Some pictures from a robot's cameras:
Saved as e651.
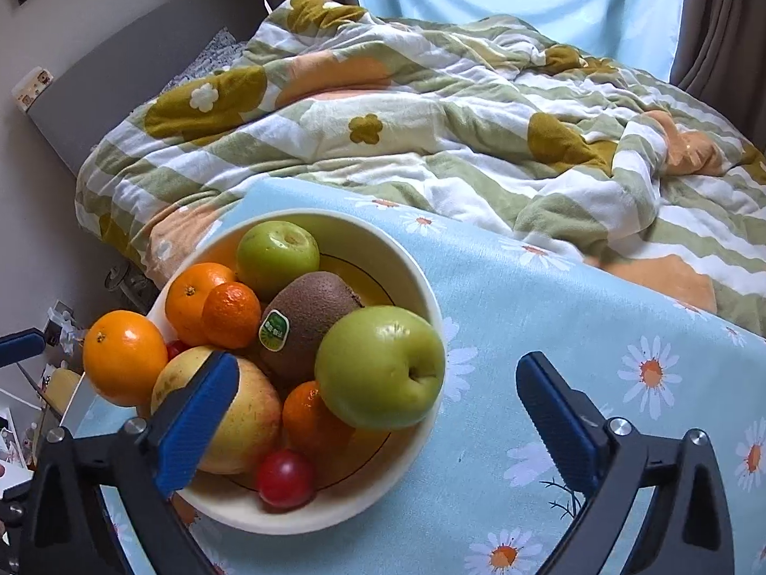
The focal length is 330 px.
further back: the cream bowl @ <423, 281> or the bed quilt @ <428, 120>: The bed quilt.
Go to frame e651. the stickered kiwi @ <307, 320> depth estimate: 15.6 cm.
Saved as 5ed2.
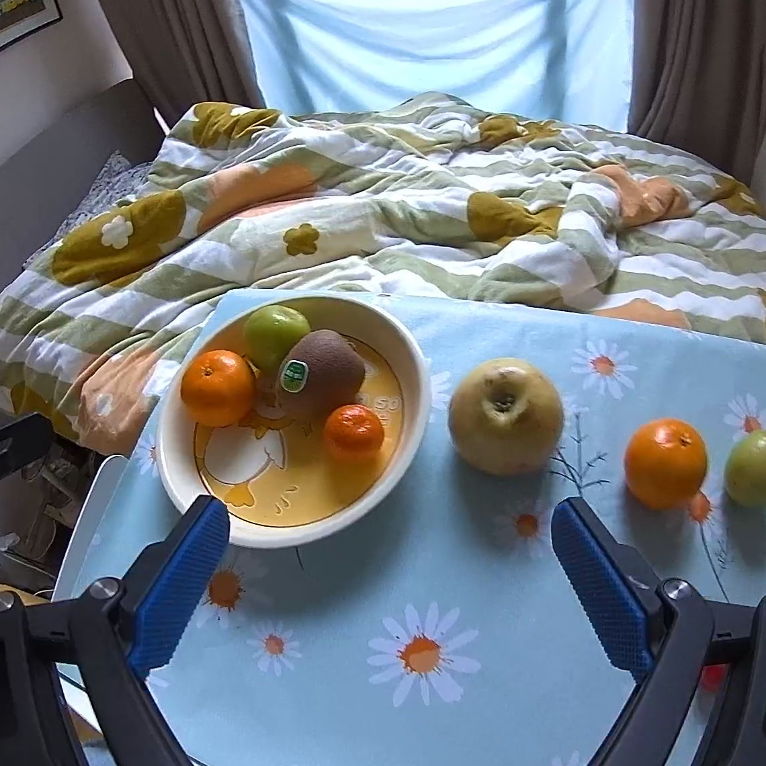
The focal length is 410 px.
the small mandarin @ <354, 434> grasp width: 3.6 cm.
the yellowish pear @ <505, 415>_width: 6.8 cm.
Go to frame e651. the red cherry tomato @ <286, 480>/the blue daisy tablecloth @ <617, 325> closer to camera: The red cherry tomato.
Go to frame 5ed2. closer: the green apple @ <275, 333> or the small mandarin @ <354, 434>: The small mandarin.
